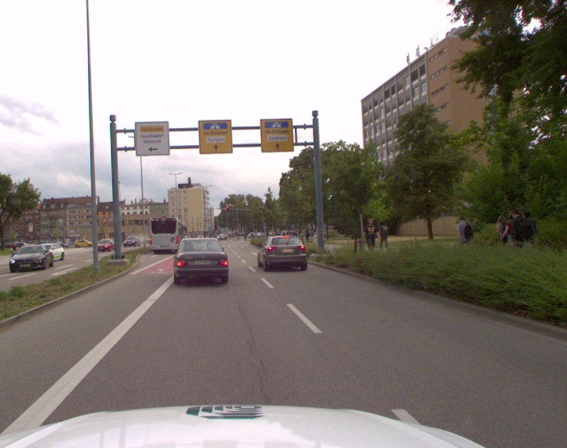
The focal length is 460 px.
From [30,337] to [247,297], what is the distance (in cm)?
549

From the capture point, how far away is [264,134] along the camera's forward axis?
24.4 meters

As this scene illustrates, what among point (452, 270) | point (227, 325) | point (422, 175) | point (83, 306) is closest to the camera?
point (227, 325)

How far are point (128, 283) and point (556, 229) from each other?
13.9 m

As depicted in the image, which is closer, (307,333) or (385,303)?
(307,333)

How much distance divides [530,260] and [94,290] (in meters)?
10.2

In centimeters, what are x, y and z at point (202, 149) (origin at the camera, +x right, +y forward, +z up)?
(-437, 2365, 384)

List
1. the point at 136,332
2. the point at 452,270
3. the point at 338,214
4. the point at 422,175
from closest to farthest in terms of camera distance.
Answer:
the point at 136,332 → the point at 452,270 → the point at 422,175 → the point at 338,214

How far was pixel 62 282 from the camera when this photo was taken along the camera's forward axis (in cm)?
1352

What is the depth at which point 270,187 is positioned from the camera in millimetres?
45833

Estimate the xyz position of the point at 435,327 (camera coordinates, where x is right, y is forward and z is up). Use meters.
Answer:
(2.22, 7.38, -1.56)

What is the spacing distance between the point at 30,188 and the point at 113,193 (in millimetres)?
42916

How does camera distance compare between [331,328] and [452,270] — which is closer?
[331,328]

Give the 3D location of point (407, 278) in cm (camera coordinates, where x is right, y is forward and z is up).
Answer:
(283, 1148, -130)

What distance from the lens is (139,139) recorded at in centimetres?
2293

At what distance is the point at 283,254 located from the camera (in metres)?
18.1

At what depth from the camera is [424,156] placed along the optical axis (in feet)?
127

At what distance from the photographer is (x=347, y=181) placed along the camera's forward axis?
1737cm

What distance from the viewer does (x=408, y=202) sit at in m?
39.3

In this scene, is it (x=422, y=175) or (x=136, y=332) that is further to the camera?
(x=422, y=175)

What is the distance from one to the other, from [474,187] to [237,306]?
1997 cm

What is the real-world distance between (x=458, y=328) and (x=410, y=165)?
32.3 meters

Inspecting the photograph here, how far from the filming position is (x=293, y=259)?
59.4 ft
